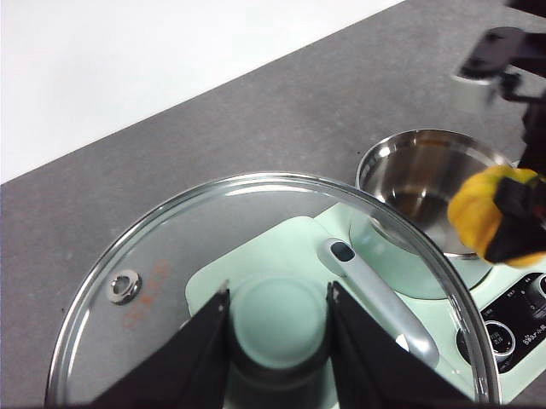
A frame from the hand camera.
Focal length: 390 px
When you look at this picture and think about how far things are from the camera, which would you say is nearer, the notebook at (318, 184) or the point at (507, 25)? I don't see a notebook.
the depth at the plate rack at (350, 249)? This image doesn't seem to have a plate rack in it.
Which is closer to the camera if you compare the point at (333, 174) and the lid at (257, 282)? It looks like the lid at (257, 282) is nearer.
